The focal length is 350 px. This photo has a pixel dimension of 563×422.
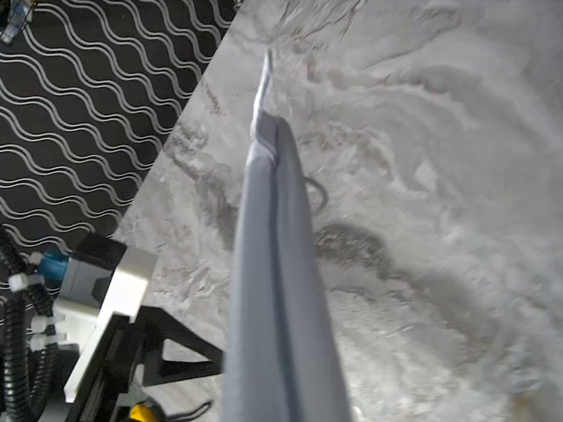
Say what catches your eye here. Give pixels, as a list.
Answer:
- pouch (284, 312)

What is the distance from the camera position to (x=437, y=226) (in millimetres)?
374

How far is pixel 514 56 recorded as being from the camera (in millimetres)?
386

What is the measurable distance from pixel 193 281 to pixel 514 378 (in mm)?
408

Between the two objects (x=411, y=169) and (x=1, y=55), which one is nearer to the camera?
(x=411, y=169)

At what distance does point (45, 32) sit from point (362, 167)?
20.62 inches

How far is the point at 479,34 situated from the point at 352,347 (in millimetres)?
371

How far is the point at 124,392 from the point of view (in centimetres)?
22.9

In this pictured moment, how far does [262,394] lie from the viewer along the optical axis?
0.134 m

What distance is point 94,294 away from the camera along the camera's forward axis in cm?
21.0

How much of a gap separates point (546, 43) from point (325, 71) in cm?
26.6

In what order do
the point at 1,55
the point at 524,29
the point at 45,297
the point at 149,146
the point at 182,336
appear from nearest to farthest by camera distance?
the point at 45,297, the point at 182,336, the point at 524,29, the point at 1,55, the point at 149,146

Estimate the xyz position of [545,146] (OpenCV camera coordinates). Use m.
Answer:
(0.261, -0.060, 0.345)

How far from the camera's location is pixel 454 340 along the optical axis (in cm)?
33.4

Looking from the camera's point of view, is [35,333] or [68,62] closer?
[35,333]

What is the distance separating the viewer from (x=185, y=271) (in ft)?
1.780

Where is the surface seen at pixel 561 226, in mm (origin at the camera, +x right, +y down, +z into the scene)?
(256, 13, 318)

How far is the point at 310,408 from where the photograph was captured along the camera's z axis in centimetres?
14.0
